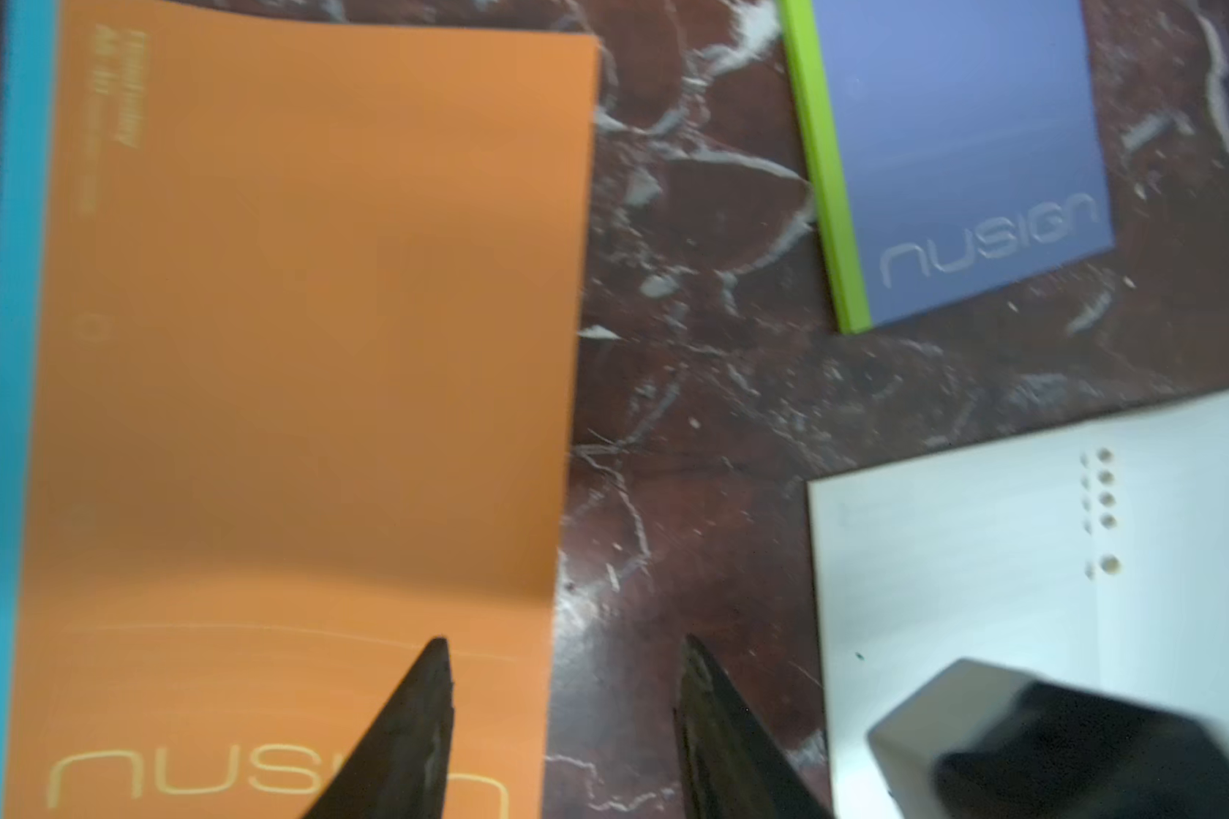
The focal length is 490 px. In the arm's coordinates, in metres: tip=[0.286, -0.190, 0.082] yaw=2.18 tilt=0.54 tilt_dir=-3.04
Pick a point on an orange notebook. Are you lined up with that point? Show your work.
Orange notebook: pixel (288, 238)
Going straight down, the gripper lands at: (522, 578)
Error right in the picture ≈ -0.061 m
Error up in the picture ≈ 0.086 m
Picture right, in the arm's axes = (cos(yaw), sin(yaw)) = (cos(2.18), sin(2.18)) = (-0.572, 0.820)
Picture up, in the arm's axes = (-sin(yaw), cos(yaw)) = (-0.820, -0.572)
Move = error right × picture right + error up × picture up = -0.061 × (-0.572, 0.820) + 0.086 × (-0.820, -0.572) = (-0.036, -0.099) m
New position = tip + move = (0.286, -0.190) + (-0.036, -0.099) = (0.250, -0.289) m
Distance to move = √((-0.036)² + (-0.099)²) = 0.105 m
Lined up (within 0.02 m)? 0.105 ≥ 0.02, so no
